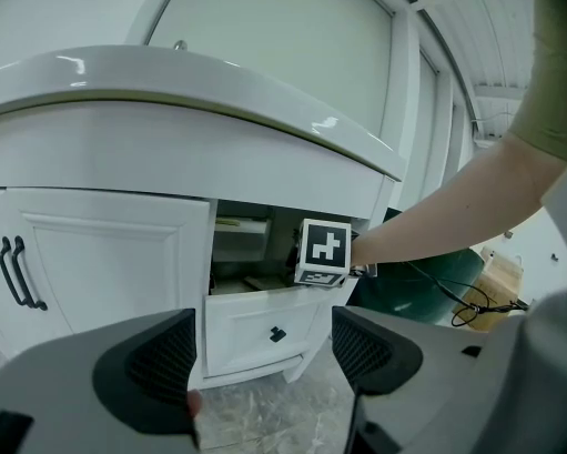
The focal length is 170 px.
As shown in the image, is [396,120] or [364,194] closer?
[364,194]

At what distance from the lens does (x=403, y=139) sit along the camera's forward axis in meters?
1.002

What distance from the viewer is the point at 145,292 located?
0.546ft

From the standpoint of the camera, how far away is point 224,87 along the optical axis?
0.121 meters

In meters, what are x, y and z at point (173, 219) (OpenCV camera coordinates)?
(-0.115, -0.008, 0.156)

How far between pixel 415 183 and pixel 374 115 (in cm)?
89.5

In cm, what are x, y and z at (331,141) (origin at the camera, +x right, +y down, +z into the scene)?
(6.1, -10.8, 19.6)

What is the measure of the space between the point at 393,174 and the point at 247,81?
0.295 m

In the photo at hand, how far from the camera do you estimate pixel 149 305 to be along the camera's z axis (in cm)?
17.4

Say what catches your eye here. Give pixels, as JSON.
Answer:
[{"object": "white sink cabinet", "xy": [98, 235]}]

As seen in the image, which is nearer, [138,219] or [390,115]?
[138,219]

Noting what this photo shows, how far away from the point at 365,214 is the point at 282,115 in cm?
22.3

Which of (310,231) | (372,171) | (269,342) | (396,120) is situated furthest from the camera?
(396,120)

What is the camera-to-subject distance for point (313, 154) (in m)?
0.199

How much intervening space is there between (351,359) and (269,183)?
0.174m

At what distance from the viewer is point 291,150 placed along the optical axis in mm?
184

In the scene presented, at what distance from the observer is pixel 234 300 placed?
9.20 inches

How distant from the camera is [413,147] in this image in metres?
1.288
